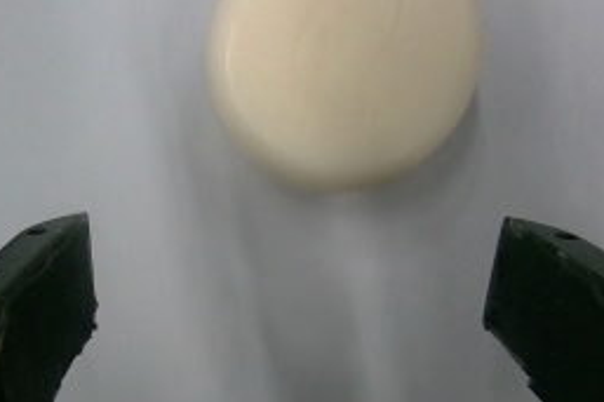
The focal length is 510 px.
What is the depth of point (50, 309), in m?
0.079
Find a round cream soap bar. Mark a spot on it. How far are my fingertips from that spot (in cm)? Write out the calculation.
Where the fingertips would meet: at (279, 250), depth: about 11.2 cm
Round cream soap bar: at (344, 55), depth: about 11.5 cm
Ahead = object depth - fingertip depth = 11.5 - 11.2 = 0.3 cm
Right of the fingertips: about 1.5 cm
Down from the fingertips: about -4.4 cm
Distance = sqrt(ahead^2 + right^2 + down^2) = sqrt(0.3^2 + 1.5^2 + (-4.4)^2) = 4.7 cm
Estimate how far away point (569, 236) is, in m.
0.085
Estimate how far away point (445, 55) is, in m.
0.115
